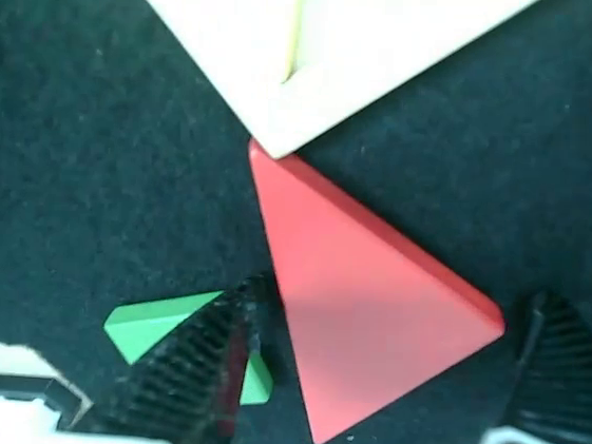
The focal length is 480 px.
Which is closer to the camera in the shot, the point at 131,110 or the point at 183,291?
the point at 131,110

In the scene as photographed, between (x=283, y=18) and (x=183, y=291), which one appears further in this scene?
(x=183, y=291)

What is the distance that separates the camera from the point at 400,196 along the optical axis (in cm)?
10.2

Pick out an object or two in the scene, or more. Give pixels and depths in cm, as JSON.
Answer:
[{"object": "square wooden tray", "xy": [271, 98], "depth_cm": 8.7}, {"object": "red triangle", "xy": [370, 298], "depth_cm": 10.5}]

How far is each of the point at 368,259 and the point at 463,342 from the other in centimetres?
2.9

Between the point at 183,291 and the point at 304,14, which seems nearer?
the point at 304,14

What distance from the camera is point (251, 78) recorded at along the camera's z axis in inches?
3.39

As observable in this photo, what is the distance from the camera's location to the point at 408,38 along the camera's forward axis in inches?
3.09

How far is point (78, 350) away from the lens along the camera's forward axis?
0.478 feet

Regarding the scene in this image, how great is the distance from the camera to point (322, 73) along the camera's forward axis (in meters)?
0.084

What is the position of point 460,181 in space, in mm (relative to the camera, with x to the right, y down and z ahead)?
(34, -8, 98)

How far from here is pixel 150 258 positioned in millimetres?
121

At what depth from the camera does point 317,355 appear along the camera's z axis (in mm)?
118

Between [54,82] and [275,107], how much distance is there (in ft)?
0.156

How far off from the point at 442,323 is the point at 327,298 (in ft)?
0.084

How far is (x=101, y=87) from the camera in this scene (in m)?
0.098

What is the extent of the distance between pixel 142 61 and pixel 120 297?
0.066 m

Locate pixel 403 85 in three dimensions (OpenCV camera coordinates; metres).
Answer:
(0.020, -0.025, 0.089)
